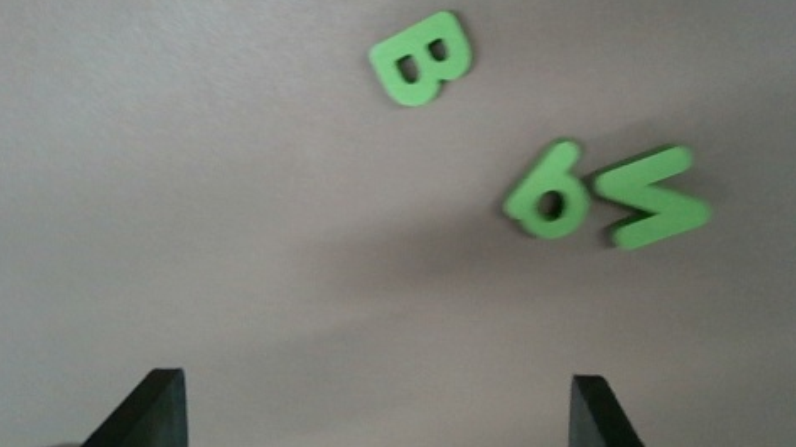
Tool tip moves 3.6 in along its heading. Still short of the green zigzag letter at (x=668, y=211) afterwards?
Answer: nope
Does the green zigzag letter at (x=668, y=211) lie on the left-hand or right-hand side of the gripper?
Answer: right
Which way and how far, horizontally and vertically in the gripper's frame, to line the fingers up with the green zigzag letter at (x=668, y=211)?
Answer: 3.8 in right and 1.5 in up
